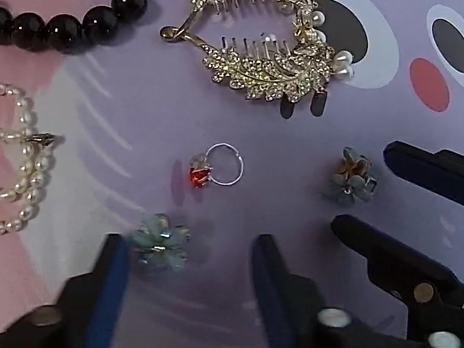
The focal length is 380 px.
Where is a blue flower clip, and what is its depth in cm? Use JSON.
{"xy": [159, 239], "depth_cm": 13.5}
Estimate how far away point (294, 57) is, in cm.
15.5
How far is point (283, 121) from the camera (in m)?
0.16
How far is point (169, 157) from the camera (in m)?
0.14
